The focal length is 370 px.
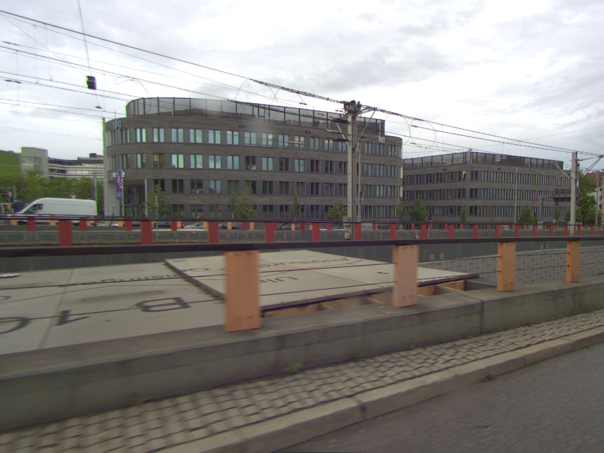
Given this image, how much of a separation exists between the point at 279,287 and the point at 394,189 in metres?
66.7

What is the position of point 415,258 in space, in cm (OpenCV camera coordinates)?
(134, 36, 431)

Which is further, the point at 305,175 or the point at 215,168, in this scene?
the point at 305,175

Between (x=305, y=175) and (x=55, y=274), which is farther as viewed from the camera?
(x=305, y=175)

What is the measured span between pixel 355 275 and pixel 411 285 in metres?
2.19

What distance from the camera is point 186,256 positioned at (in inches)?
396

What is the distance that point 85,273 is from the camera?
8.10 meters

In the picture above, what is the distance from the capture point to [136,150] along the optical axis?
187 feet

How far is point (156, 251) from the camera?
11.4m

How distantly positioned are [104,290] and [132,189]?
5827 centimetres

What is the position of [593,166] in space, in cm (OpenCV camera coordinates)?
(2534, -503, 3093)

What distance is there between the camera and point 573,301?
5911mm

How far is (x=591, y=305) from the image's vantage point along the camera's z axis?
609 cm

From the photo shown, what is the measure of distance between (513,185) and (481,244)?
58.0m

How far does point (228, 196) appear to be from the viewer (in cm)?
4792

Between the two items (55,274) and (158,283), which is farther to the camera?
(55,274)

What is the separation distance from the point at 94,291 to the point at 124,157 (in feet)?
188

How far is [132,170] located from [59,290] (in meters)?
55.7

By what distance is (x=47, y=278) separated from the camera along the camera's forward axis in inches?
300

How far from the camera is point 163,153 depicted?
56.2 meters

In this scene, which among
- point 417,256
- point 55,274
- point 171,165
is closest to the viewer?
point 417,256

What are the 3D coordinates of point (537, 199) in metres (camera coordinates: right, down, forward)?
(46.67, -5.17, 71.19)

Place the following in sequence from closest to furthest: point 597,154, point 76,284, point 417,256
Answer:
point 417,256 < point 76,284 < point 597,154
